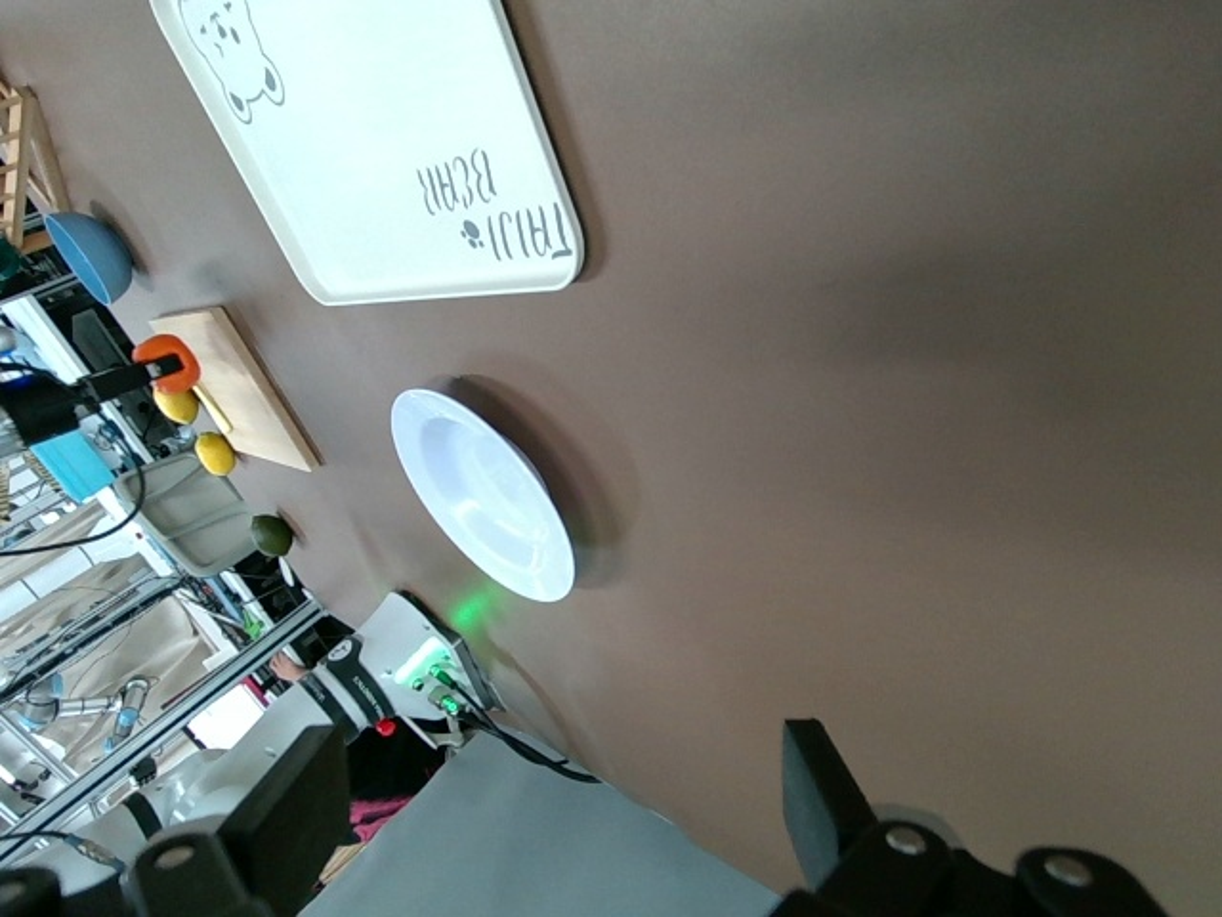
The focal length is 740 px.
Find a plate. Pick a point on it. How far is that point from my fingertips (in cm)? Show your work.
Where the fingertips would meet: pixel (566, 730), depth ~ 16.4 cm
Plate: pixel (485, 495), depth ~ 68.0 cm
Ahead = object depth - fingertip depth = 68.0 - 16.4 = 51.6 cm
Right of the fingertips ~ -10.8 cm
Down from the fingertips ~ -2.8 cm
Straight-line distance = sqrt(ahead**2 + right**2 + down**2) = sqrt(51.6**2 + (-10.8)**2 + (-2.8)**2) = 52.8 cm
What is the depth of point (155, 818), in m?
0.886
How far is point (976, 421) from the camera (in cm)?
31.8
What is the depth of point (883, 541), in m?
0.396
